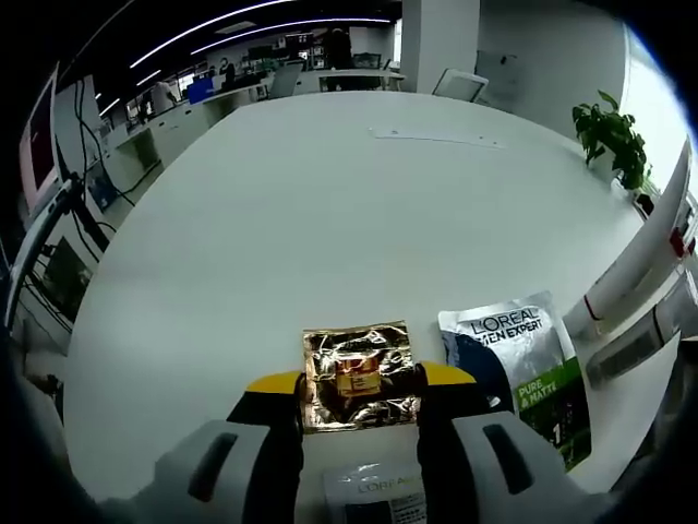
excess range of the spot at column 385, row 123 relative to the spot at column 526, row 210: 18 centimeters.
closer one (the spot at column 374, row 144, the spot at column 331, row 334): The spot at column 331, row 334.
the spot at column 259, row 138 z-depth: 38 centimeters.
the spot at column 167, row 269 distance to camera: 17 centimeters.
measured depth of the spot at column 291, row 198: 23 centimeters.
